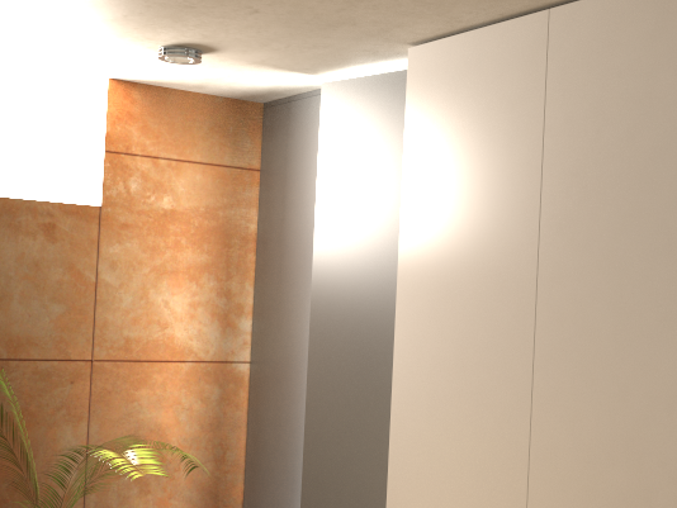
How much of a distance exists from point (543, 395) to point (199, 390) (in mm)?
2462

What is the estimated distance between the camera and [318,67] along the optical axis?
484 cm

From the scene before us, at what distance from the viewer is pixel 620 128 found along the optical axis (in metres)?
3.30

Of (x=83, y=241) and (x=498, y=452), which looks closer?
(x=498, y=452)

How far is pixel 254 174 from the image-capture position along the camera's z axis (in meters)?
5.75

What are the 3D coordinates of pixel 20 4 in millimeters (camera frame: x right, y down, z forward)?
(-1112, -878, 4107)

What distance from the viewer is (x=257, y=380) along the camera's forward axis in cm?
563

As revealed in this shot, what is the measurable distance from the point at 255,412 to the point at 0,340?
126cm

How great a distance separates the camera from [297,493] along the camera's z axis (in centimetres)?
523

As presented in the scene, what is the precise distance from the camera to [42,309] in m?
5.19

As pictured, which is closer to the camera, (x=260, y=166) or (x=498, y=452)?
(x=498, y=452)

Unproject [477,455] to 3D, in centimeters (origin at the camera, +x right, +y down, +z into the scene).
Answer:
(47, 68, 377)

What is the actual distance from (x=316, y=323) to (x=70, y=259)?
3.94 feet

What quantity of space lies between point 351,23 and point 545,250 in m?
1.13

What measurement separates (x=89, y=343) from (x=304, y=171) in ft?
4.18

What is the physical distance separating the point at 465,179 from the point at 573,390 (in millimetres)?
911

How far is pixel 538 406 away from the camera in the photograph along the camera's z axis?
11.6 ft

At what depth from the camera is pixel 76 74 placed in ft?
17.5

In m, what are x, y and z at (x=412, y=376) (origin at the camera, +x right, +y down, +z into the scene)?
(0.27, 0.45, 4.13)

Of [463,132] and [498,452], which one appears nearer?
[498,452]

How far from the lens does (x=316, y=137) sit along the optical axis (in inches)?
208

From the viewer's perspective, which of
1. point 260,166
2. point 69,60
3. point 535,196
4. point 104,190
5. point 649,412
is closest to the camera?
point 649,412

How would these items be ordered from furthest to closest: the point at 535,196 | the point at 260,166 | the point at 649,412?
the point at 260,166
the point at 535,196
the point at 649,412
